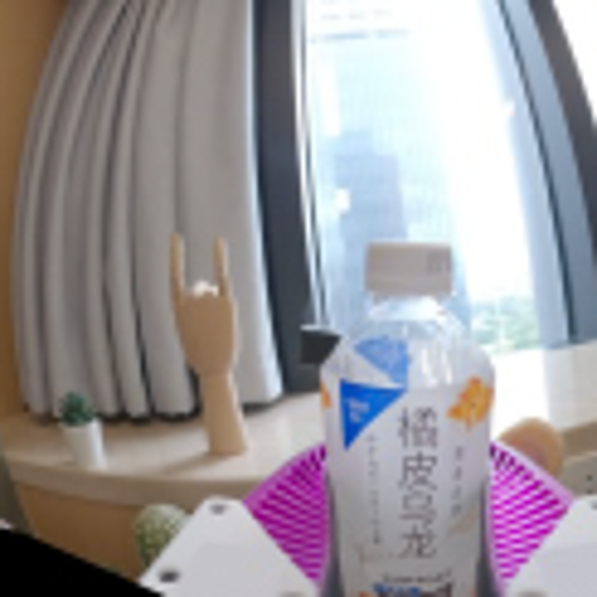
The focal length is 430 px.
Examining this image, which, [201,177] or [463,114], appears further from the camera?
[463,114]

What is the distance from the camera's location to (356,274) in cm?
102.6

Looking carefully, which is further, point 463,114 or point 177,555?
point 463,114

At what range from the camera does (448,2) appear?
1.029m

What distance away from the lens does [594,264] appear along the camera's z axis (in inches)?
32.88

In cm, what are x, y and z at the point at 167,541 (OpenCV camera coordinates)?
(-14.6, 23.9, 35.8)

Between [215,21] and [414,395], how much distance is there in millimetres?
1025

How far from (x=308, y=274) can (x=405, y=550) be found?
0.825 metres

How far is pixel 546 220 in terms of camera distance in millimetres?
990

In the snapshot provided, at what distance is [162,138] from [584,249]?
3.292 feet

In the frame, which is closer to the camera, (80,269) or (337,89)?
(80,269)

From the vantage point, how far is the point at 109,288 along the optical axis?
0.740 meters

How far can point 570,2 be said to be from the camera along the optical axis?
925mm

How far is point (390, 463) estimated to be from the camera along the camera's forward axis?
103 millimetres

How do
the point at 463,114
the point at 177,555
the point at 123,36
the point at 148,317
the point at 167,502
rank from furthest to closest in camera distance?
the point at 463,114
the point at 123,36
the point at 148,317
the point at 167,502
the point at 177,555

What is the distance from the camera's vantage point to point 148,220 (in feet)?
2.478

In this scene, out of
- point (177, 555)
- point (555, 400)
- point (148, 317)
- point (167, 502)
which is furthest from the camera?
point (148, 317)

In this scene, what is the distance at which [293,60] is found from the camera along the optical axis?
37.18 inches

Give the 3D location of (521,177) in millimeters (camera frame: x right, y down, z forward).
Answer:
(591, -329, 999)

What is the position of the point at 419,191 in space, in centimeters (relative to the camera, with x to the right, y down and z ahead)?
(30.0, -27.1, 102.0)

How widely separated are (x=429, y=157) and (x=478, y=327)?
1.506 ft

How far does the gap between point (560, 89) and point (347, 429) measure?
1.143 metres

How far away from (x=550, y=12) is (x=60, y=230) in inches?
54.19
